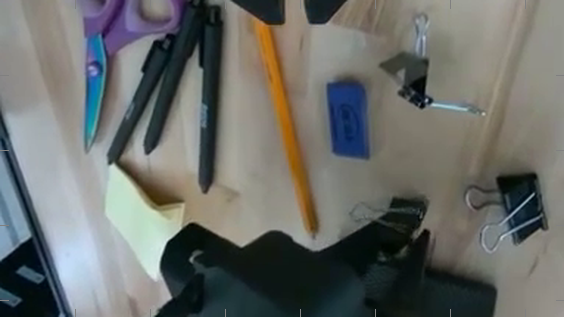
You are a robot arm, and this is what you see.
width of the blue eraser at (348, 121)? 2.1 cm
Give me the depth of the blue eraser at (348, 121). 25.9 cm
